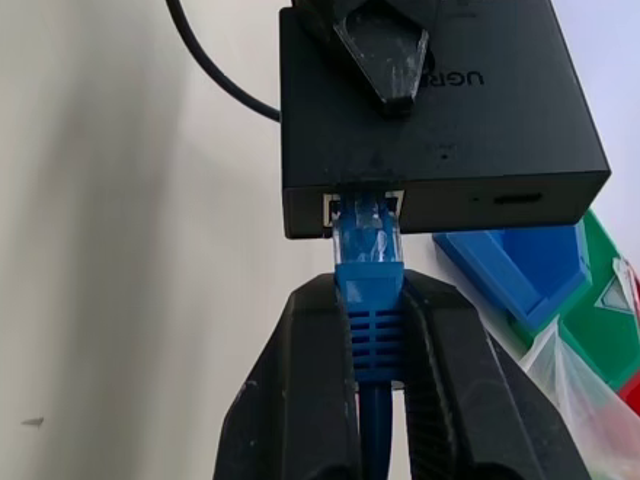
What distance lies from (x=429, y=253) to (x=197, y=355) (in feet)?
0.933

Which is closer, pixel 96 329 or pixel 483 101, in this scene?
pixel 483 101

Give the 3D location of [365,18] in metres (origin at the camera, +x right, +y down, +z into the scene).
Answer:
(0.009, -0.044, 0.113)

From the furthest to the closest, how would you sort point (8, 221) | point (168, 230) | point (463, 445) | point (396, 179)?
1. point (168, 230)
2. point (8, 221)
3. point (396, 179)
4. point (463, 445)

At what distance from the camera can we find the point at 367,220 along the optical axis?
101mm

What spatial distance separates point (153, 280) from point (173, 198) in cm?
4.5

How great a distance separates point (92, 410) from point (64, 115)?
121mm

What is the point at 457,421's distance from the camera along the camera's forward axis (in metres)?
0.063

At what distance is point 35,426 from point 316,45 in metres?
0.141

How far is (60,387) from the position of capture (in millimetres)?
183

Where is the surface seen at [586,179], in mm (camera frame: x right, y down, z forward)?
(49, -11, 106)

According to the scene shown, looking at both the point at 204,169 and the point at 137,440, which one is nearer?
the point at 137,440

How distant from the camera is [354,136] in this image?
106mm

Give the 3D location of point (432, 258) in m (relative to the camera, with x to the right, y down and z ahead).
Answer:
(0.094, 0.015, 0.481)

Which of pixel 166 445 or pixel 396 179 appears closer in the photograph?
pixel 396 179

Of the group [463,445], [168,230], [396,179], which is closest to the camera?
[463,445]

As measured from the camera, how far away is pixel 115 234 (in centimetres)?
22.9

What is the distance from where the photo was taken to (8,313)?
0.591ft

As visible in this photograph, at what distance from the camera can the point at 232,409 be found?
0.225 feet

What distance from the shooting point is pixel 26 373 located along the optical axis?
17.7 centimetres

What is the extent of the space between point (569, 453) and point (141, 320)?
184 mm

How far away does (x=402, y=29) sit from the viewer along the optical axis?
11.2 cm

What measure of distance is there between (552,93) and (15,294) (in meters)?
0.168
